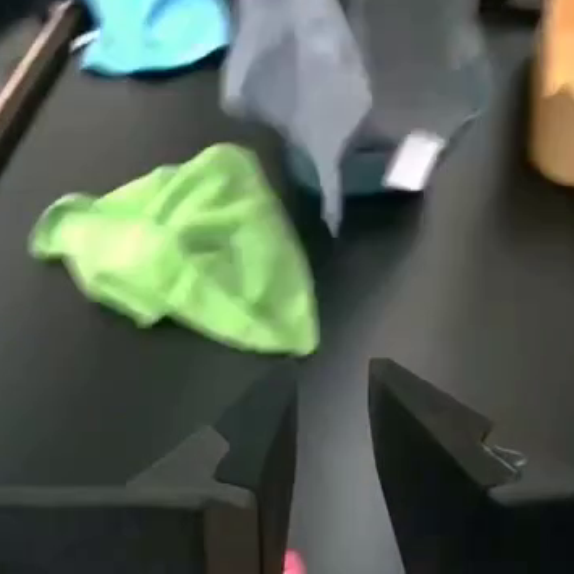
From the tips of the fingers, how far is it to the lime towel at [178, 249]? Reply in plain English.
From the end effector fingertips to the lime towel at [178, 249] it is 38.9cm.
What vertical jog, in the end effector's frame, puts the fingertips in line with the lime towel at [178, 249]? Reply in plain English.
The TCP, moving up or down in the end effector's frame to center on the lime towel at [178, 249], needs to go 7.6cm down.
